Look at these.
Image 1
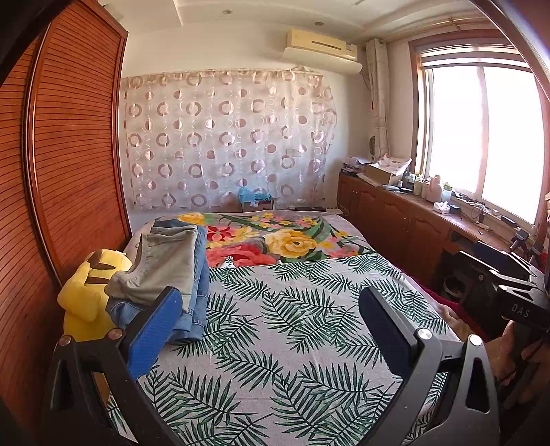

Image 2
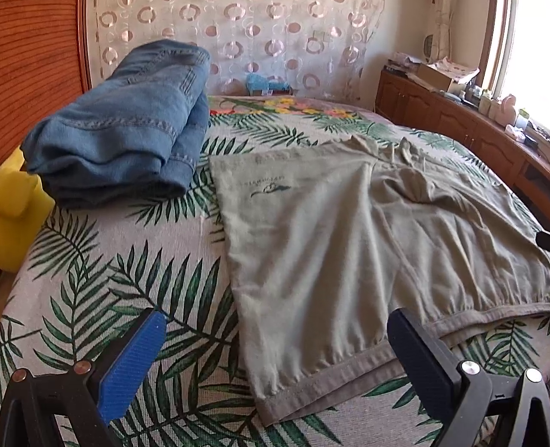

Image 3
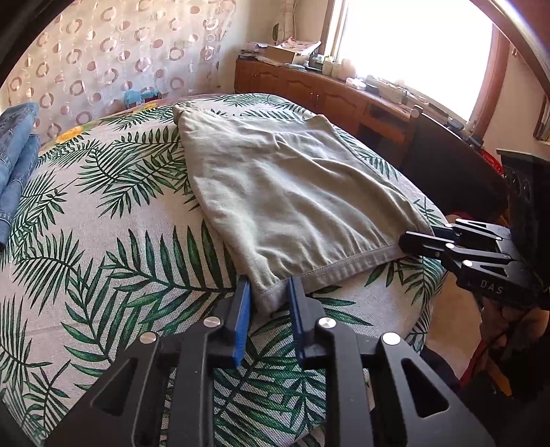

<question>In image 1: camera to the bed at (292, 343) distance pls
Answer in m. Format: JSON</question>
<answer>{"answer_m": 0.33}</answer>
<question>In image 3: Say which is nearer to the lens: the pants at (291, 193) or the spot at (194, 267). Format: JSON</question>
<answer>{"answer": "spot at (194, 267)"}</answer>
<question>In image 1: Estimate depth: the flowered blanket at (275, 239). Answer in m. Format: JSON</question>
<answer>{"answer_m": 1.21}</answer>
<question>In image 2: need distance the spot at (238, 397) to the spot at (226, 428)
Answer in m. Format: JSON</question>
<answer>{"answer_m": 0.02}</answer>
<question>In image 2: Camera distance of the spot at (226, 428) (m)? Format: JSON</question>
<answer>{"answer_m": 0.10}</answer>
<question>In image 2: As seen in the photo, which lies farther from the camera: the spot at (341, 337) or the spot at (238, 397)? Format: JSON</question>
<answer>{"answer": "spot at (341, 337)"}</answer>
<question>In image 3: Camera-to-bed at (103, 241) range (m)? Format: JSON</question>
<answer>{"answer_m": 0.13}</answer>
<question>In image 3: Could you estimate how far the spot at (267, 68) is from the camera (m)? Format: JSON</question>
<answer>{"answer_m": 1.43}</answer>
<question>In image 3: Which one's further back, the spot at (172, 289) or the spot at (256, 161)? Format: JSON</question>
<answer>{"answer": "spot at (256, 161)"}</answer>
